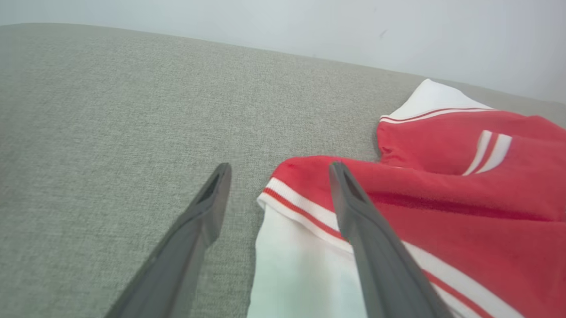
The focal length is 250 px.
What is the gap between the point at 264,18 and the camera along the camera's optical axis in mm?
443

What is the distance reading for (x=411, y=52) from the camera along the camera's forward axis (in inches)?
19.51

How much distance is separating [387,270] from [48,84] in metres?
0.278

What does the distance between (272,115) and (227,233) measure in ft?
0.366

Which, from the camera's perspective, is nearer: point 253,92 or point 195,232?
point 195,232

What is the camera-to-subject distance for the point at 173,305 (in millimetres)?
59

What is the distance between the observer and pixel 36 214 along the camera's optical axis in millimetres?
125

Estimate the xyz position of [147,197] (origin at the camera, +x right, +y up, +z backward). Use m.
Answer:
(-0.083, -0.023, -0.143)

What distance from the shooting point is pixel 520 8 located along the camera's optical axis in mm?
435

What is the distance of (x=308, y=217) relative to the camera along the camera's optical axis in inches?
5.26

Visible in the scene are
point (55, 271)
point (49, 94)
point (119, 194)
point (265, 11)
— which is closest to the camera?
point (55, 271)

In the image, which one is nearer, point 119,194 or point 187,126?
point 119,194

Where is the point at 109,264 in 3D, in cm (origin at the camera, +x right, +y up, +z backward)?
(-9.0, -5.4, -11.8)

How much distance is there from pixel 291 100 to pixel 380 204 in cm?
13.4

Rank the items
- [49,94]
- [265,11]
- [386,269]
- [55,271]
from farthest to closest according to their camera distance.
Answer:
[265,11]
[49,94]
[55,271]
[386,269]

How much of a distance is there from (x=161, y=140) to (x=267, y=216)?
0.322 ft

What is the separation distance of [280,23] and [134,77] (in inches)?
12.70

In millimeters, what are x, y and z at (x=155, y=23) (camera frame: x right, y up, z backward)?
(-238, 253, -438)

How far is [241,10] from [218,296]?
462 millimetres

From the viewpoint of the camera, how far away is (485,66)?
0.519m

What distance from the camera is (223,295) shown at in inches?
4.70

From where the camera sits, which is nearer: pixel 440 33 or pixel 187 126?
pixel 187 126

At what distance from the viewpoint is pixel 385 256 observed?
0.065 meters
